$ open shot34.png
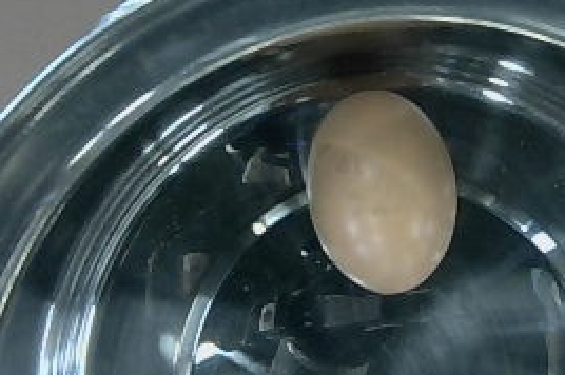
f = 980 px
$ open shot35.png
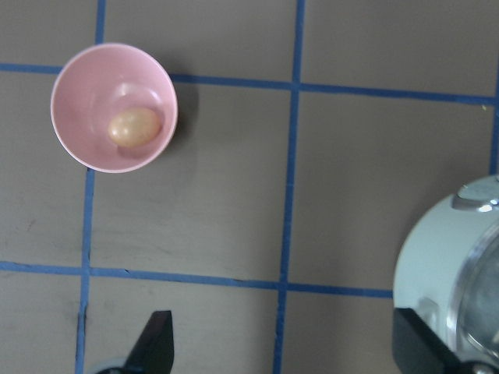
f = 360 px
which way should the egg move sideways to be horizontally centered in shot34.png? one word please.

Left.

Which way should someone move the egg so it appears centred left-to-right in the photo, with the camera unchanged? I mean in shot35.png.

Right.

